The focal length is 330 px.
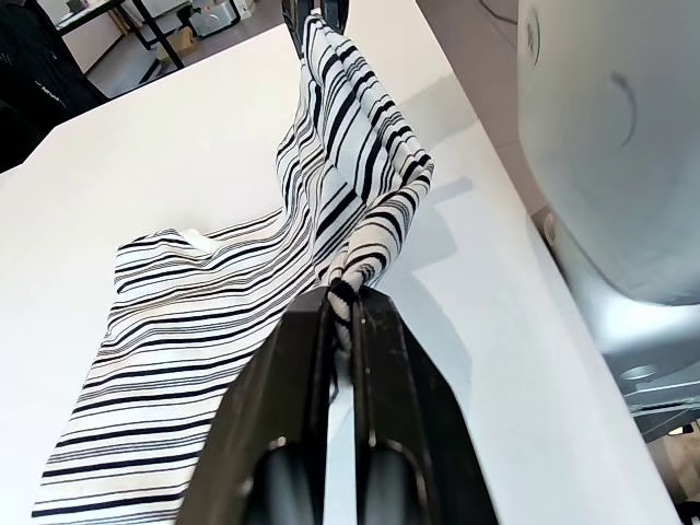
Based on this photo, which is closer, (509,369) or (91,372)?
(509,369)

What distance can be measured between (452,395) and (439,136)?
0.997ft

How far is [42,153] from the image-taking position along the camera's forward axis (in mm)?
680

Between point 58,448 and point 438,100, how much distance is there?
0.435 m

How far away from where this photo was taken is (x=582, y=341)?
179 millimetres

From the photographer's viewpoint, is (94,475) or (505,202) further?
(505,202)

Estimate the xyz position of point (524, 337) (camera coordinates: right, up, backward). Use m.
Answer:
(0.098, -0.032, -0.190)

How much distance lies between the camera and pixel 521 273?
212 millimetres

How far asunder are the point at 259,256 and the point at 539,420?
20.4 centimetres

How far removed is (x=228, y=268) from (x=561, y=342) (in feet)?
0.742

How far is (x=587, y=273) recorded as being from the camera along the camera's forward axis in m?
0.187

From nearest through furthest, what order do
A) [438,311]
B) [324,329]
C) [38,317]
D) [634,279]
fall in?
[324,329]
[634,279]
[438,311]
[38,317]

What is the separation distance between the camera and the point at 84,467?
7.45 inches

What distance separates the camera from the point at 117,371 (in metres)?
0.225

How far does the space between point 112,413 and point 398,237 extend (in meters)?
0.216

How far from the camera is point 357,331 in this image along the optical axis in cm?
7.0

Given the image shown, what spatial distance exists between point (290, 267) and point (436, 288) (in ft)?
0.334

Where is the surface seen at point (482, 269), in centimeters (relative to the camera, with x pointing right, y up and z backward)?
(8.7, 0.7, -22.0)

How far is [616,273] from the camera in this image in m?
0.163

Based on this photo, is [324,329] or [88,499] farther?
[88,499]

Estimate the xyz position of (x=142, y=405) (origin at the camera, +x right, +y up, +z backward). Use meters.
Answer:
(-0.128, -0.076, -0.202)

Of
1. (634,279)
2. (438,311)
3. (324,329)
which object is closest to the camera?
(324,329)

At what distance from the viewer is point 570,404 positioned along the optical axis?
165 mm
